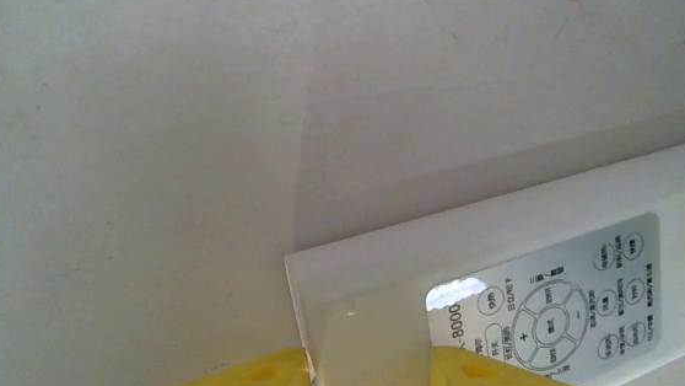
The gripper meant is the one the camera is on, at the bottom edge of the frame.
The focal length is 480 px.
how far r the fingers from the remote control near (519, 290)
roughly 1.3 inches
